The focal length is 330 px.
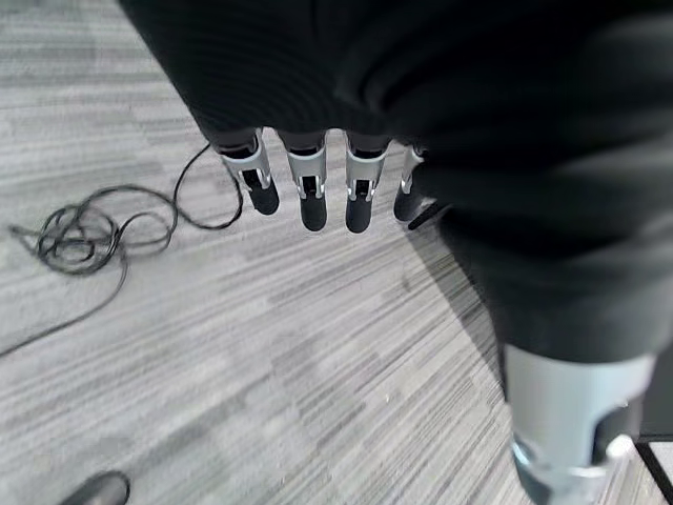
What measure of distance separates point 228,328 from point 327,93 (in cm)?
60.6

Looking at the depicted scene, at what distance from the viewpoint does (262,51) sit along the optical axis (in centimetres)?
6.1

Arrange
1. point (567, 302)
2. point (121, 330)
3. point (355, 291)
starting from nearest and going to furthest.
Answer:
1. point (567, 302)
2. point (121, 330)
3. point (355, 291)

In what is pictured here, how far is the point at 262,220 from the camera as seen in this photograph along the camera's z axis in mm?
740

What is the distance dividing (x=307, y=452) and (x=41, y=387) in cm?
43.0

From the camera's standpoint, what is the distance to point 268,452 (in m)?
0.573

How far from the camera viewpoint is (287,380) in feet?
2.084

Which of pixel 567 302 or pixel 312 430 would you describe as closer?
pixel 567 302

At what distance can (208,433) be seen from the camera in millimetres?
542

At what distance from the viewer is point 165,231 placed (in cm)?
63.1

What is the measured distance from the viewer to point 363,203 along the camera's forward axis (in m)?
0.174

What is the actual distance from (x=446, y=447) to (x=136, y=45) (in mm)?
1155

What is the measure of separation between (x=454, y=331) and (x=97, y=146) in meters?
0.927

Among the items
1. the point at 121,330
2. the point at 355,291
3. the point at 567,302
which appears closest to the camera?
the point at 567,302

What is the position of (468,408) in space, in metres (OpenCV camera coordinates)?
(0.322, 0.353, 0.841)

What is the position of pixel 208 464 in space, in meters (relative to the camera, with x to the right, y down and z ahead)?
(-0.217, 0.311, 0.528)

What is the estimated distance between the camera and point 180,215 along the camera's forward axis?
2.152 ft

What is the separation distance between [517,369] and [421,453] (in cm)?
75.0

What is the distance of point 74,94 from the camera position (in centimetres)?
62.7

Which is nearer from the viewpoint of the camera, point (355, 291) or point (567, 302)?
point (567, 302)

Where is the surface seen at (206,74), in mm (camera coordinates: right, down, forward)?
(-29, -41, 69)

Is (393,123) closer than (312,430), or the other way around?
(393,123)

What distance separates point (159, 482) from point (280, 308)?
33.9 cm
